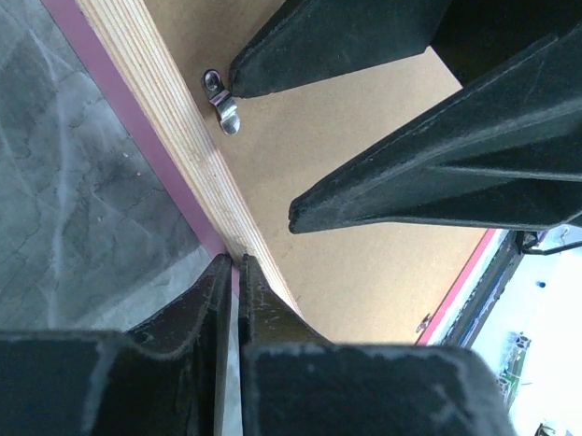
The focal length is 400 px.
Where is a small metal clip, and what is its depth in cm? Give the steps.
Pixel: (216, 91)
Edges: (207, 71), (236, 132)
Span in pixels = √((236 - 207)² + (132 - 71)²) = 68 px
Actual span ≈ 2.3 cm
Depth = focal length × actual span / span in pixels = 400 × 2.3 / 68 = 13.5 cm
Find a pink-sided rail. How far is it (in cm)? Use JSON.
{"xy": [488, 237], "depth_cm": 38.8}
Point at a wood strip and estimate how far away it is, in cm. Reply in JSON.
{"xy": [114, 8], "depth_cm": 9.3}
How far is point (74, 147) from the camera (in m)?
0.115
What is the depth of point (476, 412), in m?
0.030
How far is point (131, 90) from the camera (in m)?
0.103
